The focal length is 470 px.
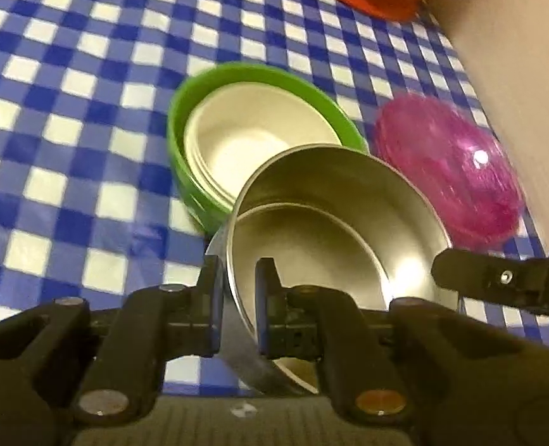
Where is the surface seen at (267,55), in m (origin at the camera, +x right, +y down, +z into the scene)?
(-0.007, -0.182, 0.492)

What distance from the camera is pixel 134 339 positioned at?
84mm

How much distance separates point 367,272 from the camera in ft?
0.747

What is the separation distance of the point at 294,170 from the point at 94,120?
0.761 feet

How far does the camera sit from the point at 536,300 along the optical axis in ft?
0.484

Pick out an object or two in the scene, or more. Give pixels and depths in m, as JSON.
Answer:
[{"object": "green bowl", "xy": [236, 83], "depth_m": 0.349}, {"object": "white bowl", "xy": [256, 144], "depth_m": 0.380}]

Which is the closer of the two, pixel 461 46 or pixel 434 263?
pixel 434 263

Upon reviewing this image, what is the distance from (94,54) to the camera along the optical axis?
396 mm

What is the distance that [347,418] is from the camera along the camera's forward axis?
0.064 m

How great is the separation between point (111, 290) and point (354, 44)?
44.1 centimetres

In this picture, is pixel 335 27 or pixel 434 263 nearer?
pixel 434 263

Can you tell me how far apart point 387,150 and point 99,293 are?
26.7 cm

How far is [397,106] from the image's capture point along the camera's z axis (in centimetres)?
45.8

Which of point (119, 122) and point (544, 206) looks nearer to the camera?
point (119, 122)

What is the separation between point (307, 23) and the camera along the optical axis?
21.86 inches

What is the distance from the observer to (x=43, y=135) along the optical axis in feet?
1.099

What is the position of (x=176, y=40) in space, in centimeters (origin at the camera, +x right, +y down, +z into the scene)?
(-9.9, -18.4, 44.7)

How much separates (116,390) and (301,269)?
0.158 m
